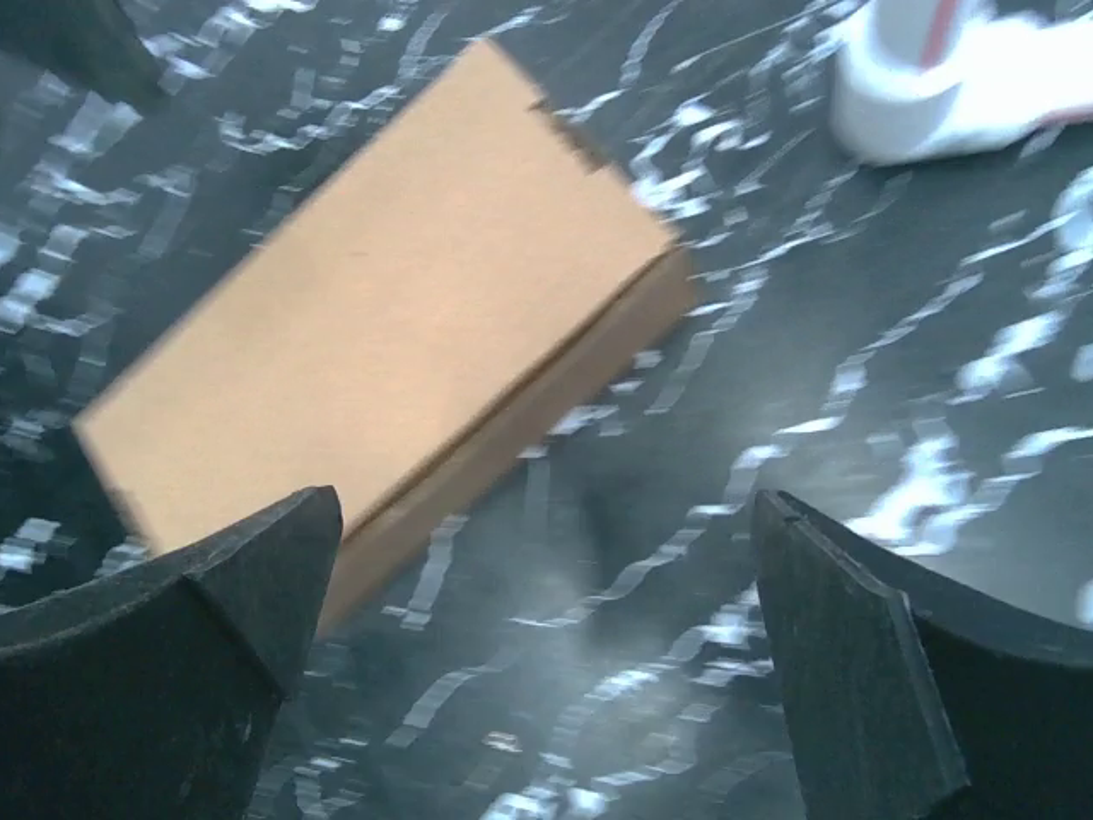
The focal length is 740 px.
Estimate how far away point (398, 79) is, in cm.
29.2
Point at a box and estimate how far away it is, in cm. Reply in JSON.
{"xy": [458, 291], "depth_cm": 21.7}
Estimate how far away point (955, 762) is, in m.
0.071
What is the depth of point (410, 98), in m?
0.289
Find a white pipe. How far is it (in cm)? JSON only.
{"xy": [1022, 76], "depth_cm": 22.2}
